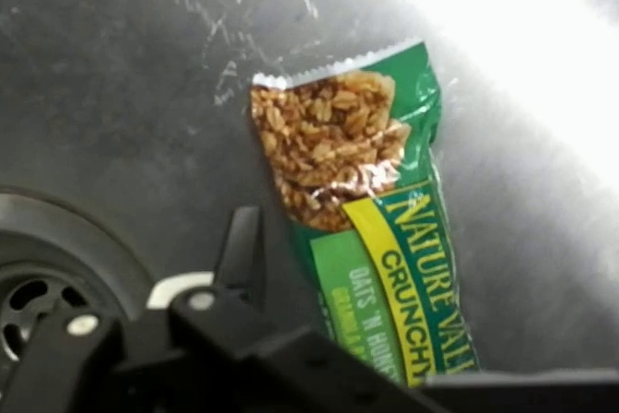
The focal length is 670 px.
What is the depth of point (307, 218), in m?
0.18
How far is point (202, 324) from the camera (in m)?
0.11
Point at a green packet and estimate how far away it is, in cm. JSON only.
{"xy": [346, 116], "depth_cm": 18.0}
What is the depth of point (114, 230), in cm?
19.9
